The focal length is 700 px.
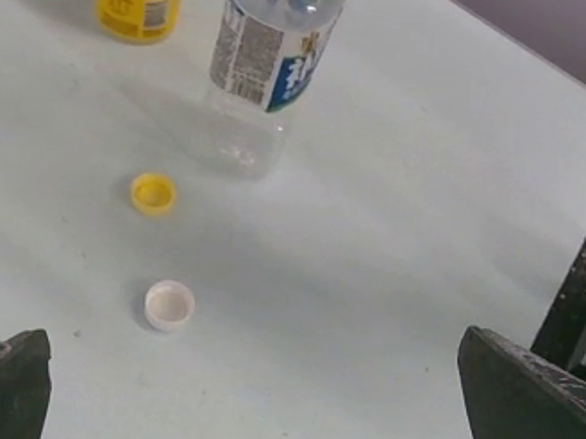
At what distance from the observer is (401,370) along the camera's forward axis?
0.476m

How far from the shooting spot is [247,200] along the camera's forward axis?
0.521 metres

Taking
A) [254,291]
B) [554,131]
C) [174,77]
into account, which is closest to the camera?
[254,291]

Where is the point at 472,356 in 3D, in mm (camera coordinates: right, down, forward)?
(37, 29, 145)

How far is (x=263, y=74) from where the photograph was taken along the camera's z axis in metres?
0.443

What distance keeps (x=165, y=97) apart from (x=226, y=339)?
21.3 cm

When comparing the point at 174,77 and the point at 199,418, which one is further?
the point at 174,77

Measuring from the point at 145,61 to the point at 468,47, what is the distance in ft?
1.064

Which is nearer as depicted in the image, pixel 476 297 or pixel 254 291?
pixel 254 291

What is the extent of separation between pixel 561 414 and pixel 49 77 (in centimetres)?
50.8

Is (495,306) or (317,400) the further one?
(495,306)

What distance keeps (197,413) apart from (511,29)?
58.7cm

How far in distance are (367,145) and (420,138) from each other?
0.054 metres

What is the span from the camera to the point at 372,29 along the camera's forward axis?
0.681 m

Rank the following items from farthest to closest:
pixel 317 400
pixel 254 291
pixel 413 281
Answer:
pixel 413 281
pixel 254 291
pixel 317 400

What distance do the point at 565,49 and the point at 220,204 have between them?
0.473 metres

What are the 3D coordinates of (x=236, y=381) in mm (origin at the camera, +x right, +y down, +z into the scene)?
(-36, 103, 437)

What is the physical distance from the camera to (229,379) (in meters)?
0.436

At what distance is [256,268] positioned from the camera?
489 mm

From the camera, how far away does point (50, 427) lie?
38.8 cm

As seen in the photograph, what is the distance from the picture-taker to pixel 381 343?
48.2cm

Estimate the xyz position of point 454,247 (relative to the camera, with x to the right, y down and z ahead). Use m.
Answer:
(0.126, 0.022, 0.552)

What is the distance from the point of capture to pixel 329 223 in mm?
530
